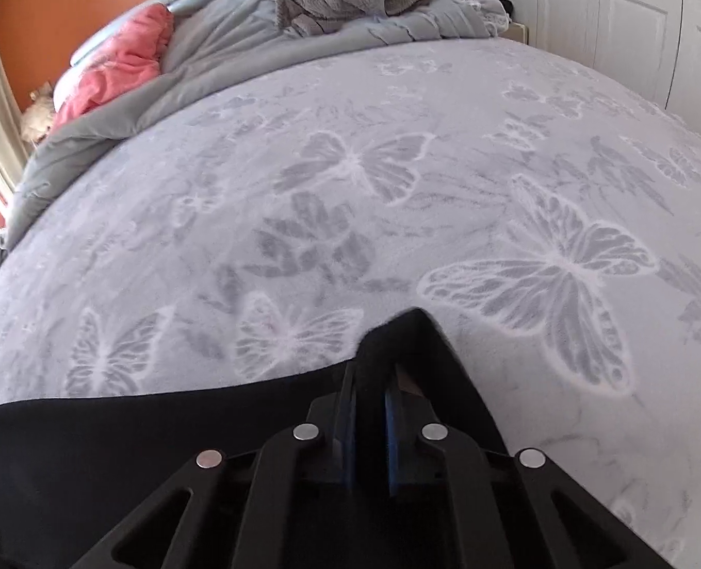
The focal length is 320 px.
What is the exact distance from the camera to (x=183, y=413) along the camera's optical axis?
0.141 metres

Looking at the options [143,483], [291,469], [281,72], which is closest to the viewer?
[291,469]

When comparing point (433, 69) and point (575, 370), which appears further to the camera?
point (433, 69)

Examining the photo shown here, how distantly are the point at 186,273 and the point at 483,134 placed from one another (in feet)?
0.951

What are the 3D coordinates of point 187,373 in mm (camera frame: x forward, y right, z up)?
(164, -96, -52)

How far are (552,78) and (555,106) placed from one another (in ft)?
0.559

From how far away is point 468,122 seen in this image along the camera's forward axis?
285 millimetres

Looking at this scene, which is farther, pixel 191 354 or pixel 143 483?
pixel 191 354

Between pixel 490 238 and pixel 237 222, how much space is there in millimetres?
189

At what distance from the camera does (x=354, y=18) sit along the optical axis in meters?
0.629

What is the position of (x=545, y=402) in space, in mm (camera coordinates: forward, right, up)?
(118, 89, -54)

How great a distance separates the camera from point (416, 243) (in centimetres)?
19.2

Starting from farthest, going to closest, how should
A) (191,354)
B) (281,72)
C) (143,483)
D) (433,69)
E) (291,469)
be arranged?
1. (281,72)
2. (433,69)
3. (191,354)
4. (143,483)
5. (291,469)

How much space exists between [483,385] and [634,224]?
18.3 cm

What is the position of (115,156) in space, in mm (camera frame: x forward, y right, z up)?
(527, -535, 287)

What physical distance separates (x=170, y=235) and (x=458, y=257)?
241 millimetres

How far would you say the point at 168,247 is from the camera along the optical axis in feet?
0.801

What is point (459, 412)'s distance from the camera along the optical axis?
11.6 cm

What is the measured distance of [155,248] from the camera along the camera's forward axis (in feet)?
0.816

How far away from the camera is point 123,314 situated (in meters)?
0.206

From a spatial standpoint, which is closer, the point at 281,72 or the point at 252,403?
the point at 252,403

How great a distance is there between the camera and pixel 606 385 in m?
0.113

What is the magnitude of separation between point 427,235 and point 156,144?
21.27 inches
